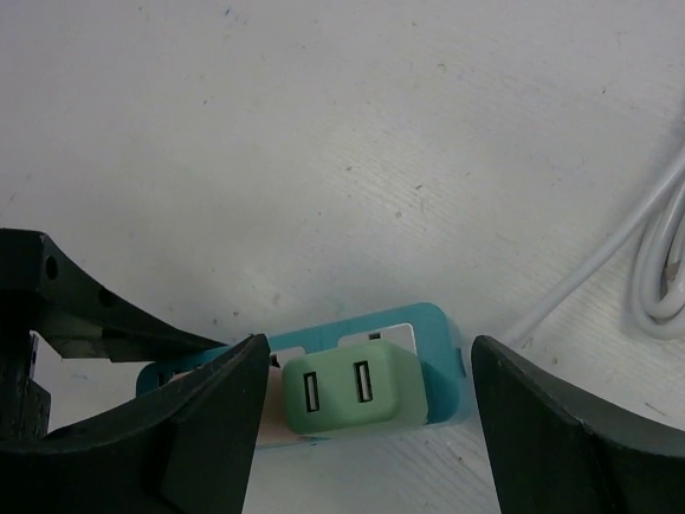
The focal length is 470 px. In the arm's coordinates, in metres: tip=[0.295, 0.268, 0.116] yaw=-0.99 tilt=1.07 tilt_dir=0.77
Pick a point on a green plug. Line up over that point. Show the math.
Green plug: at (362, 387)
Spot straight below the gripper: (375, 348)
Error right in the picture ≈ -0.005 m
Error up in the picture ≈ -0.013 m
Picture right, in the arm's axes = (cos(yaw), sin(yaw)) = (cos(-0.99), sin(-0.99)) = (0.549, -0.836)
Picture up, in the arm's axes = (-sin(yaw), cos(yaw)) = (0.836, 0.549)
Move = error right × picture right + error up × picture up = -0.005 × (0.549, -0.836) + (-0.013) × (0.836, 0.549) = (-0.014, -0.003) m
New position = tip + move = (0.295, 0.268) + (-0.014, -0.003) = (0.281, 0.265) m
Length of the move = √((-0.014)² + (-0.003)²) = 0.014 m
Lined up before the move (within 0.02 m)? 0.014 < 0.02, so yes
